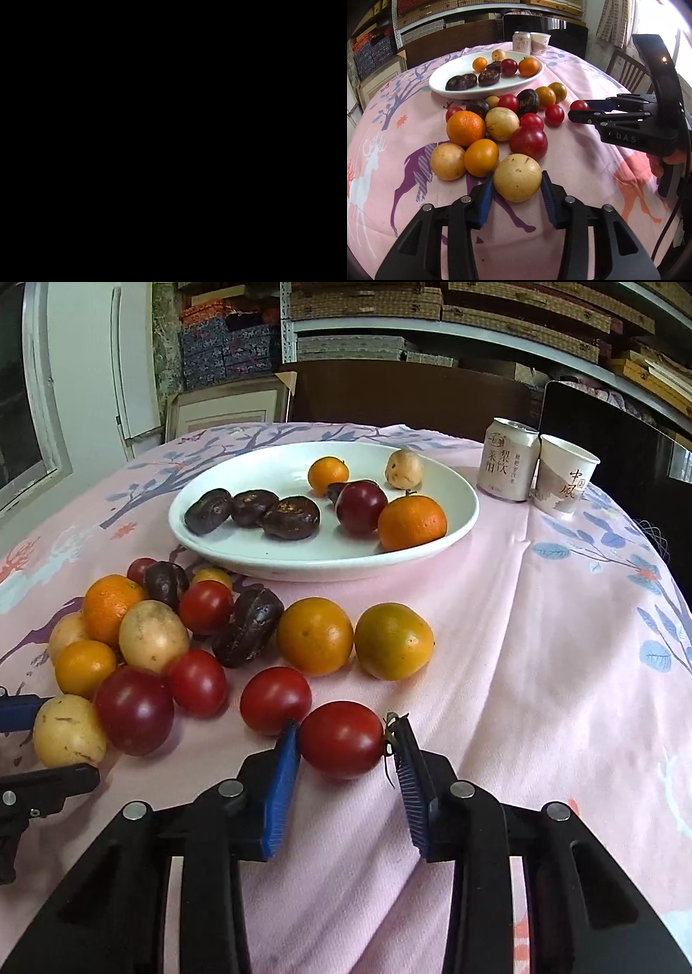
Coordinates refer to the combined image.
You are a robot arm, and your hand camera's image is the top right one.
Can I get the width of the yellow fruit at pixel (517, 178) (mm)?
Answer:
40
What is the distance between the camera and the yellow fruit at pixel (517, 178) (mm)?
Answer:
100
